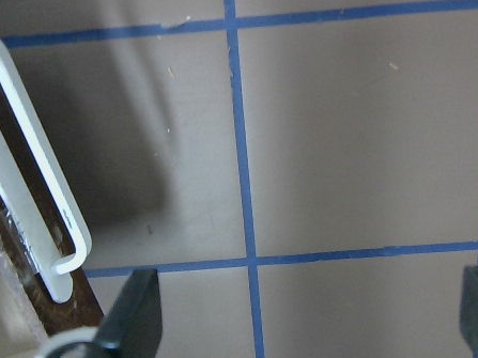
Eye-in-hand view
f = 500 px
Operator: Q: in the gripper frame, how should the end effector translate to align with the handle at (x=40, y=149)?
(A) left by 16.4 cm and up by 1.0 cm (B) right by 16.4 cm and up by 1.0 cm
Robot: A
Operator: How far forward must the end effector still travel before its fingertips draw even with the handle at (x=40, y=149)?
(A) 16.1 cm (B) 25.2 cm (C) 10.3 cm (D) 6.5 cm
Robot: A
